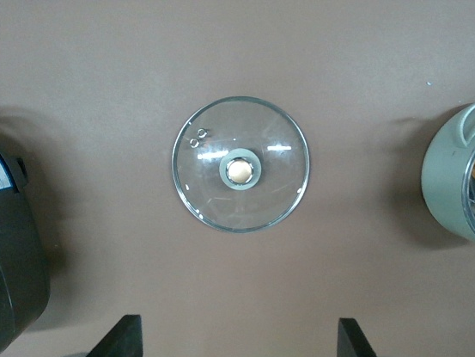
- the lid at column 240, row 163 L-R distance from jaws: 0.9 inches to the left.
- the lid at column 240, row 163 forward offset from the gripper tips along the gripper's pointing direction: 14.9 inches.
